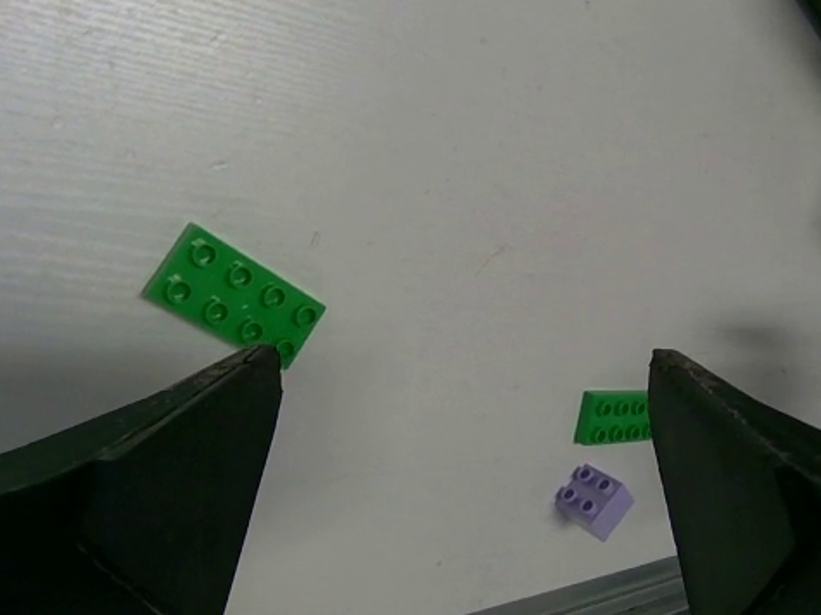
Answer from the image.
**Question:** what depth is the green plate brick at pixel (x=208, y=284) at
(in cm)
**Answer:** 25.5 centimeters

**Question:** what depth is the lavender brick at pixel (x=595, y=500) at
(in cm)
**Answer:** 39.7 centimeters

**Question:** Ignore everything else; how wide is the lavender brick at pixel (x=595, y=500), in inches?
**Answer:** 1.4 inches

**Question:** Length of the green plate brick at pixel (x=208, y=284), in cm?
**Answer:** 6.3 centimeters

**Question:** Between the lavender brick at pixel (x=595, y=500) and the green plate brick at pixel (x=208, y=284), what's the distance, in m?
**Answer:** 0.255 meters

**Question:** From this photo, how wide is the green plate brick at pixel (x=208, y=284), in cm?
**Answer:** 3.2 centimeters

